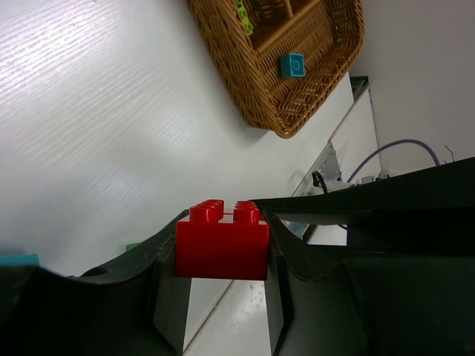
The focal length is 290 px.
Operator: Which direction, right or left, takes the gripper farther from the cyan brick seen at <292, 65>?
Robot: Left
Operator: To drag the cyan brick seen at <292, 65> across to the red brick seen at <223, 241>, does it go up or down in the image?
Robot: Down
Operator: The cyan brick seen at <292, 65> stays put; to reach it, must the red brick seen at <223, 241> move farther from the camera or closer to it?
Robot: Farther
